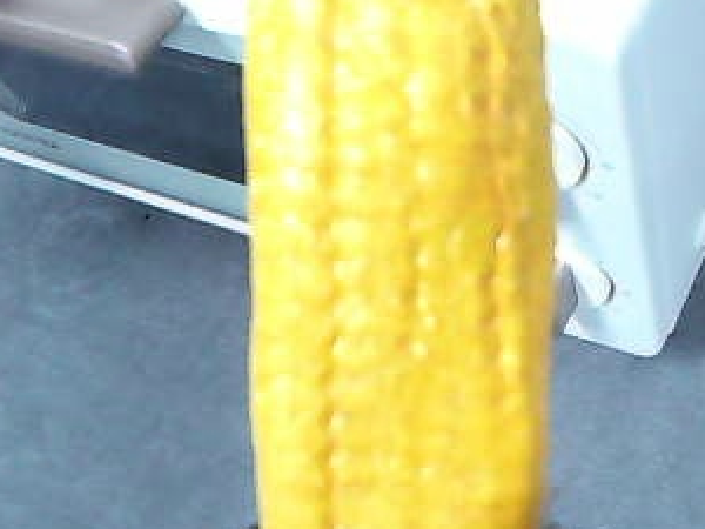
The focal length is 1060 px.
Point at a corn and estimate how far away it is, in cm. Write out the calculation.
Location: (403, 201)
Edge pixels: (253, 336), (549, 332)
Span in pixels = sqrt((549 - 253)^2 + (336 - 332)^2) = 296 px
Physical span ≈ 3.3 cm
Depth = focal length * physical span / span in pixels = 1060 * 3.3 / 296 = 11.8 cm
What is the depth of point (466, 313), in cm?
11.2
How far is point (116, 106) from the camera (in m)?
0.447
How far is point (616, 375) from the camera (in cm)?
44.2
